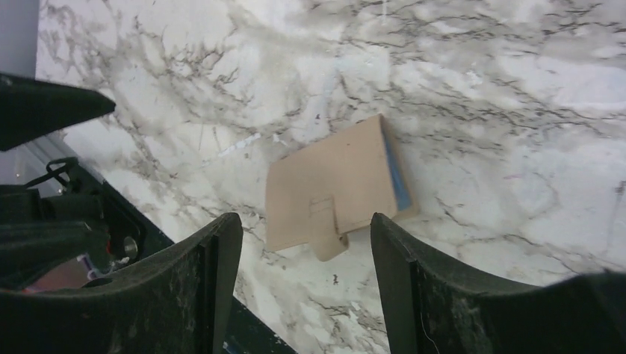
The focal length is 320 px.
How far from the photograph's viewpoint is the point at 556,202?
18.6 centimetres

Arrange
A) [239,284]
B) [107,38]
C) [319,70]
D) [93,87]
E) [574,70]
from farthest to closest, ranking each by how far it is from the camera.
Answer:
[93,87], [107,38], [239,284], [319,70], [574,70]

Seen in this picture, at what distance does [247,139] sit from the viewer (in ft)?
1.00

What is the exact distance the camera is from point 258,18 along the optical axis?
0.920 ft

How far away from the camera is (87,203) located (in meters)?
0.42

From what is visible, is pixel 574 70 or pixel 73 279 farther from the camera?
pixel 73 279

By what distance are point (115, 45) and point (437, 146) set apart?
1.305ft

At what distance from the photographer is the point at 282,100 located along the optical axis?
0.911 ft

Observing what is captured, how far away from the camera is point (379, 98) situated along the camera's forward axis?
0.767 feet

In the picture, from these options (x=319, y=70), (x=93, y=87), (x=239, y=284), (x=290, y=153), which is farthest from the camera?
(x=93, y=87)

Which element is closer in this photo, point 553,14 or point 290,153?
point 553,14

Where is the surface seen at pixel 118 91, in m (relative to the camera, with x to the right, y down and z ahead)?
(-0.243, -0.107, 0.405)

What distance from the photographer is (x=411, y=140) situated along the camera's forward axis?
22.6 cm

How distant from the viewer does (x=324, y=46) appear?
0.824 feet

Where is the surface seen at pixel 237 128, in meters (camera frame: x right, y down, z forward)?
(-0.072, -0.046, 0.309)

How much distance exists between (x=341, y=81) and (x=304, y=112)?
4.1cm

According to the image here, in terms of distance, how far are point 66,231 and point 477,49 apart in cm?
23.1

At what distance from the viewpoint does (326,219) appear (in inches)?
8.43

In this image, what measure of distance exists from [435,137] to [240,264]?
0.734 ft

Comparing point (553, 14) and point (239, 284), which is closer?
point (553, 14)

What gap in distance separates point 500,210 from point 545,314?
0.609ft

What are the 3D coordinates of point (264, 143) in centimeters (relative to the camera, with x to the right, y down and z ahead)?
(-4.3, -3.0, 29.3)

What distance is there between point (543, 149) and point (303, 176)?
0.15 m
